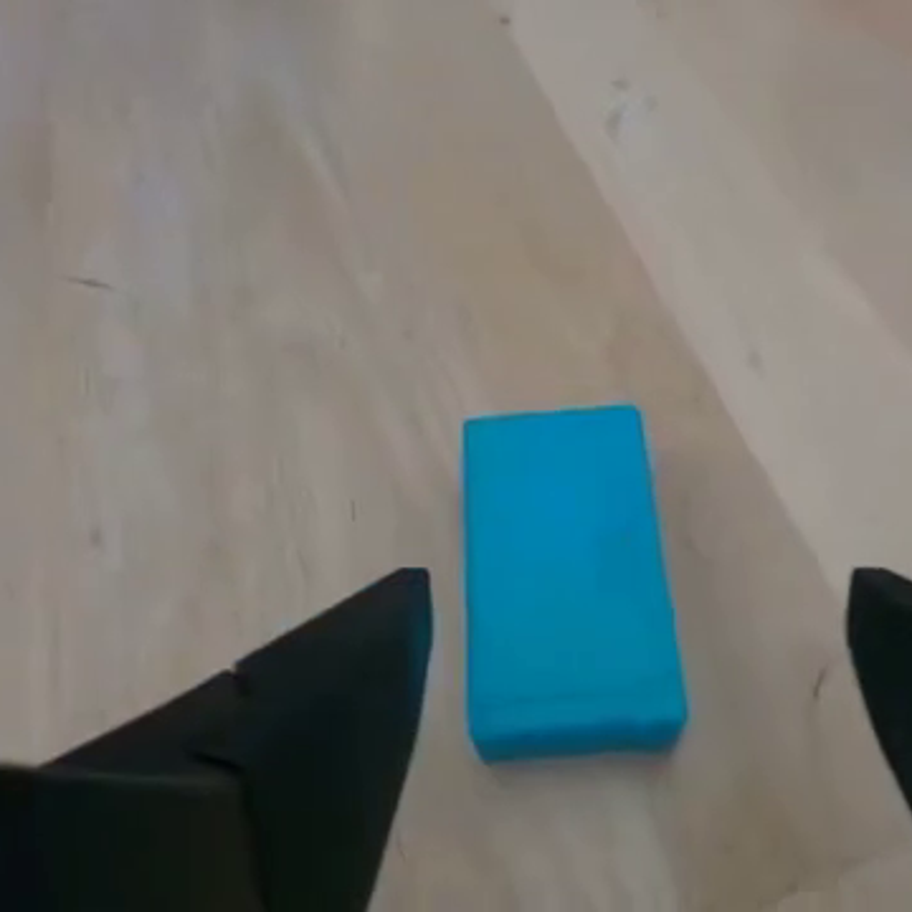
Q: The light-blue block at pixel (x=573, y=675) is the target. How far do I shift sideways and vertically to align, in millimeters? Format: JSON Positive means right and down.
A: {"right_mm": -8, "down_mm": 22}
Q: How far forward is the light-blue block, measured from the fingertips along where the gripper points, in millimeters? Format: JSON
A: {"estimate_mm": 15}
